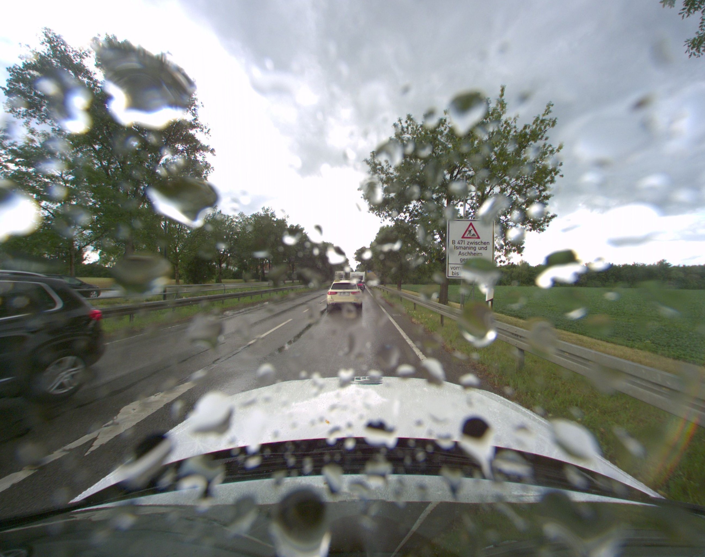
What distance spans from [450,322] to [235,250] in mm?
47108

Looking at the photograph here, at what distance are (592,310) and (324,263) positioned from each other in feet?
174

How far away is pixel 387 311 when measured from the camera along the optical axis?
39.4 ft

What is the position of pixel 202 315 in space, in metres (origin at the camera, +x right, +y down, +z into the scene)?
(-6.62, 1.62, 11.24)

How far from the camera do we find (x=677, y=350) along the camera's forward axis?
9853mm

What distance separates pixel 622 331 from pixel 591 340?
386 cm

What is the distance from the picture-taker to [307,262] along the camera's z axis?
6010 cm

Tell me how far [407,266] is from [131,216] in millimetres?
28361

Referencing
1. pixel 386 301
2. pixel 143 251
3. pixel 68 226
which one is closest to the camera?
pixel 386 301

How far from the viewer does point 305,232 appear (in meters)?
59.7

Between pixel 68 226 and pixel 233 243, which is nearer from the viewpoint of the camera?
pixel 68 226

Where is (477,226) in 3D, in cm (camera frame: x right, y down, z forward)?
(506, -210, 1115)

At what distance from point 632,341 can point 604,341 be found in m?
1.08

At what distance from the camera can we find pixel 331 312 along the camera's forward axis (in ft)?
41.2

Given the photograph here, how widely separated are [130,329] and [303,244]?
176ft

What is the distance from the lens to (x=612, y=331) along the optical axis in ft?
43.9

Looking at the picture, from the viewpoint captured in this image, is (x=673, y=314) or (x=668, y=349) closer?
(x=668, y=349)

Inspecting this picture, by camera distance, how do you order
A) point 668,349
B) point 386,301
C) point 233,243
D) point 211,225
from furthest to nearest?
point 233,243, point 211,225, point 386,301, point 668,349

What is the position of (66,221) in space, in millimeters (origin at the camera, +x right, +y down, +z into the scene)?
(-21822, -4124, 19779)

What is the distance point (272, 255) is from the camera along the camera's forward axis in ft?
149

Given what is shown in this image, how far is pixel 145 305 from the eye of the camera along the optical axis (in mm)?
4779

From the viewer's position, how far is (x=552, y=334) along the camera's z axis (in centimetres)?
1197

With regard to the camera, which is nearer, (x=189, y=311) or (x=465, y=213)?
(x=189, y=311)
